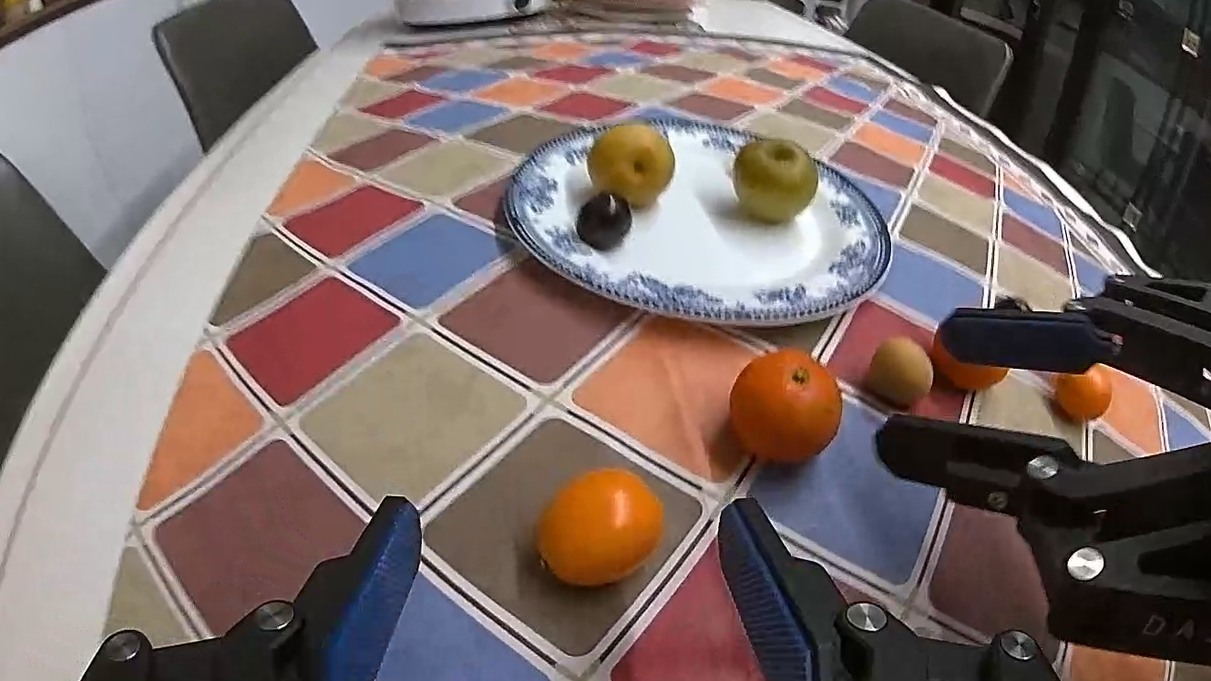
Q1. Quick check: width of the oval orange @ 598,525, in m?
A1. Best guess: 0.038 meters.

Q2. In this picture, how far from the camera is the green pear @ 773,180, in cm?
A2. 27.3 centimeters.

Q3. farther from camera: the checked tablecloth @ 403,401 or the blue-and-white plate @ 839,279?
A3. The blue-and-white plate is deeper.

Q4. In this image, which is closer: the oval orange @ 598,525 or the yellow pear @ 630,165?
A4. The oval orange is closer.

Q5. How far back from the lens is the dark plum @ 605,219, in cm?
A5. 26.4 centimeters, roughly.

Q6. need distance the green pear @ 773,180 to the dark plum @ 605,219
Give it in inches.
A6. Approximately 3.8 inches.

